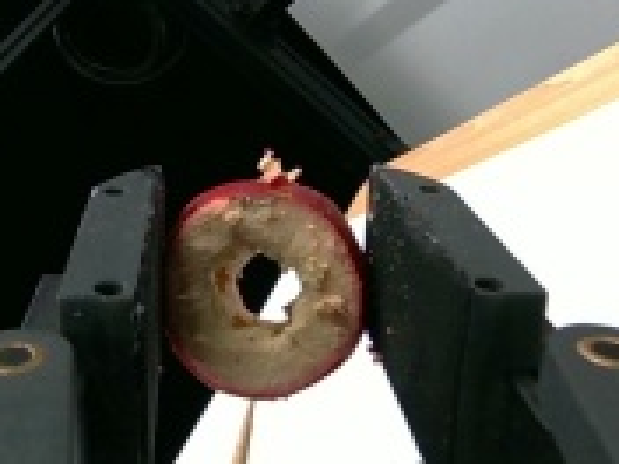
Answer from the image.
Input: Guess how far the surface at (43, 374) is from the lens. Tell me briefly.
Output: Roughly 6.5 centimetres.
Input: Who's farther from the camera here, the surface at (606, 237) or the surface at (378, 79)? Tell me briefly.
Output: The surface at (378, 79) is the farther one.
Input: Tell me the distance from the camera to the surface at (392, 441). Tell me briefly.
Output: I'd estimate 34.7 centimetres.
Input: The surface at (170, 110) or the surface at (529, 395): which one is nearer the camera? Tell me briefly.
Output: Should be the surface at (529, 395).
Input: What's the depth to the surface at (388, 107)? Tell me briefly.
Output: Estimated at 175.9 centimetres.
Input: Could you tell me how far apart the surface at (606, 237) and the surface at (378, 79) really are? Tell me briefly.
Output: It comes to 143.8 centimetres.
